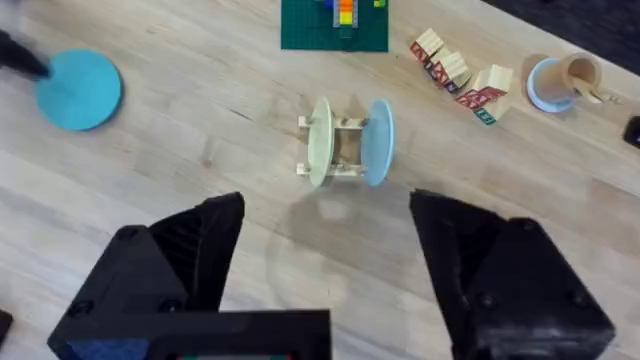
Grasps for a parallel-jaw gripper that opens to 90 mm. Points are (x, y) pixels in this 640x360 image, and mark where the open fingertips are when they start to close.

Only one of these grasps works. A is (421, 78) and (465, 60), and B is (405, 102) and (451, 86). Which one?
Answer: A

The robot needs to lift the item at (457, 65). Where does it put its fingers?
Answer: [[421, 73], [456, 47]]

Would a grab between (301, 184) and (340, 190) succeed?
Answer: No

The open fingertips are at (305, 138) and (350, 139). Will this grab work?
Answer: Yes

